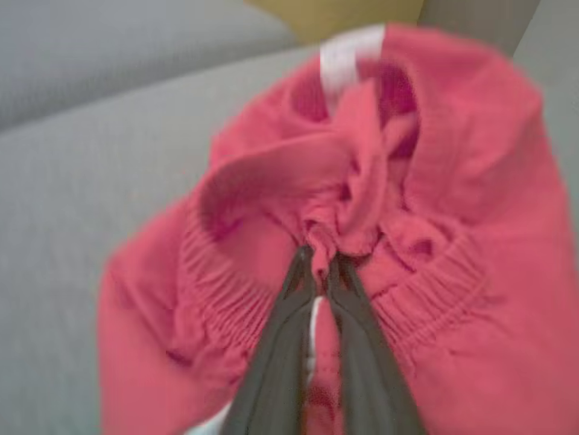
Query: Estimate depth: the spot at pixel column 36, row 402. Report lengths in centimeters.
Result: around 8.9 cm
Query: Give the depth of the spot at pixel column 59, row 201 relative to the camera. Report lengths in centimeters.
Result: around 14.9 cm
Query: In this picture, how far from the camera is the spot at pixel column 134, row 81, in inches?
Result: around 15.1 in
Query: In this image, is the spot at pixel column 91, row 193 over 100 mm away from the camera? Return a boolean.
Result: true
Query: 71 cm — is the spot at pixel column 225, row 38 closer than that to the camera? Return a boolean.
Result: true
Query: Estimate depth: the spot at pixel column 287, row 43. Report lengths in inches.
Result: around 21.1 in
